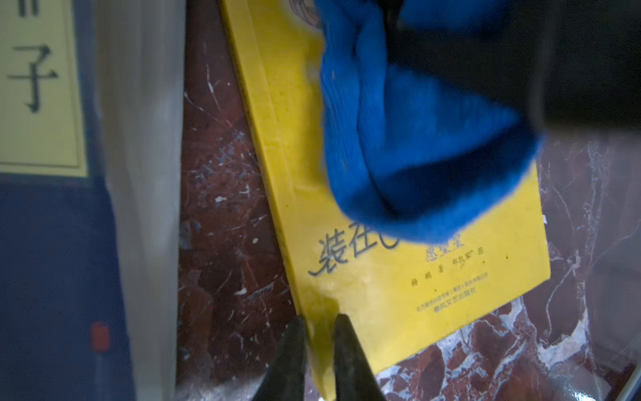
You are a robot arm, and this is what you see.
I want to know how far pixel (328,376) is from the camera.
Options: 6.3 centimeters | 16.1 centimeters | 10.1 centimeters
10.1 centimeters
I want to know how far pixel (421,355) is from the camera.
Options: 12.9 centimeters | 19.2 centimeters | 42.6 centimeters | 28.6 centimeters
12.9 centimeters
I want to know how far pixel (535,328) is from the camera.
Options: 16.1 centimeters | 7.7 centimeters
16.1 centimeters
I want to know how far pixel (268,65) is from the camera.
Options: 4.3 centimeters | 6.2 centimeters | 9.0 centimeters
9.0 centimeters
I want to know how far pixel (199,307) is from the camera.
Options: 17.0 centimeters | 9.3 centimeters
9.3 centimeters
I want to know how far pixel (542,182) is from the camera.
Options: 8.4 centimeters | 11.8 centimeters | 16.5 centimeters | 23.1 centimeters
16.5 centimeters
